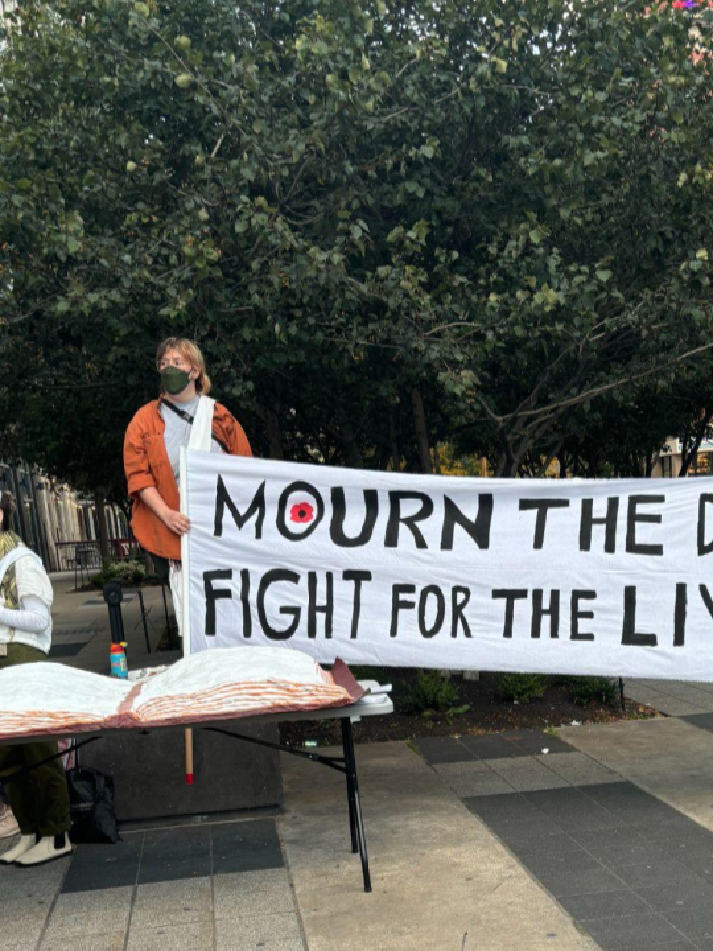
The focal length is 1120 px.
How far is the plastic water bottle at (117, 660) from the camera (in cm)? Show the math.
Opposite edges: (116, 642), (120, 678)
Actual size: about 20.2 cm
Size in the image = sqrt((120 - 116)^2 + (678 - 642)^2) = 36 px
Depth = focal length * actual size / size in the image = 1120 * 20.2 / 36 = 628.4 cm
